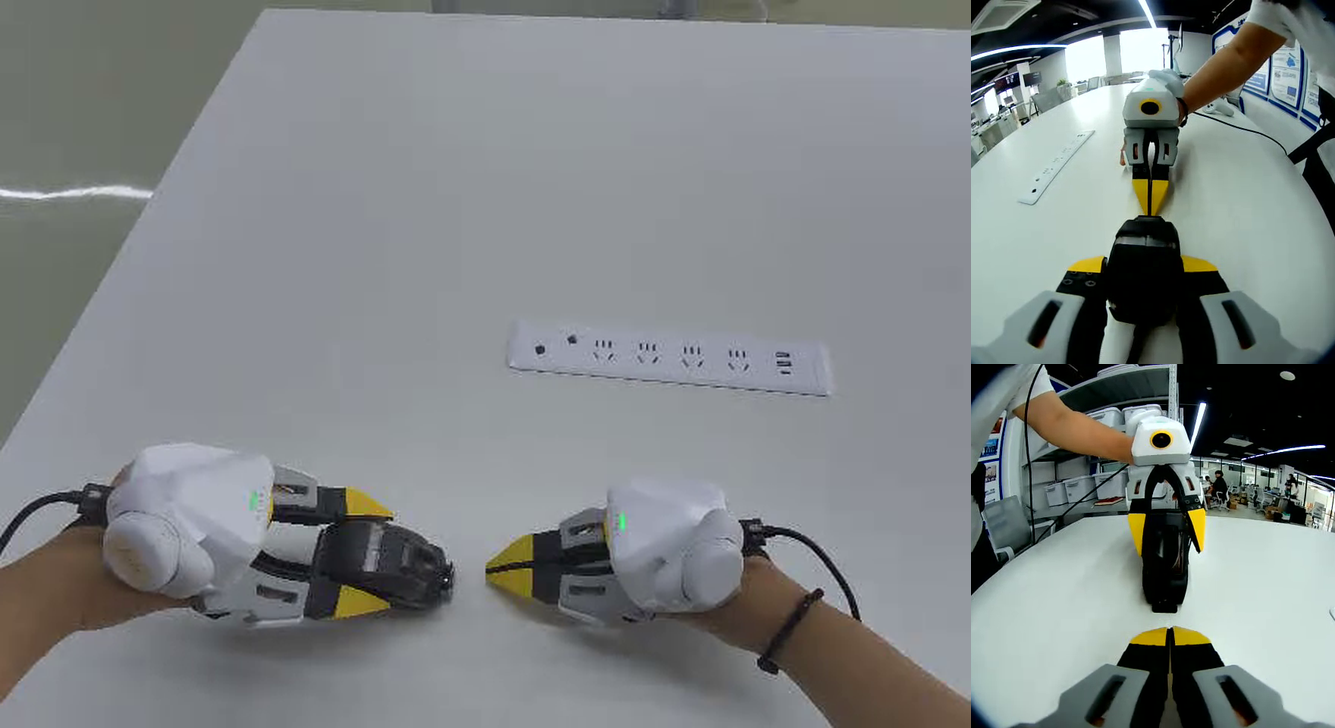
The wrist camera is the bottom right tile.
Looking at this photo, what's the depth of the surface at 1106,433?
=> 0.240 meters
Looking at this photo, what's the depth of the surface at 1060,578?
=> 0.210 meters
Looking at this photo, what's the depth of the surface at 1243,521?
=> 0.462 meters
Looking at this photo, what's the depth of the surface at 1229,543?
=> 0.302 meters
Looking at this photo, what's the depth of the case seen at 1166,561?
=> 0.138 meters
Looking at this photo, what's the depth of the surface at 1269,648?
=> 0.089 meters
